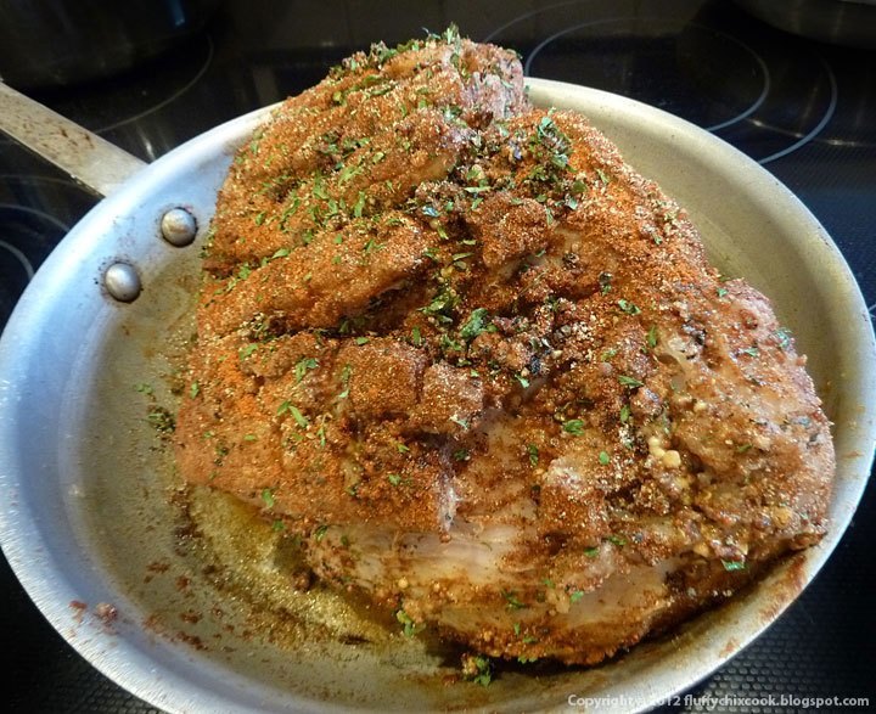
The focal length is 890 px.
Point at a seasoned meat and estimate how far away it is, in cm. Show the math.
Pixel: (493, 369)
Edge pixels: (235, 164), (751, 578)
Apparent size = sqrt((751 - 235)^2 + (578 - 164)^2) = 662 px
Physical size ≈ 21.0 cm
Distance = focal length * physical size / apparent size = 890 * 21.0 / 662 = 28.2 cm
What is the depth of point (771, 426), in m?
0.263
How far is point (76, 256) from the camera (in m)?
0.346
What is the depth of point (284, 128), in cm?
32.8
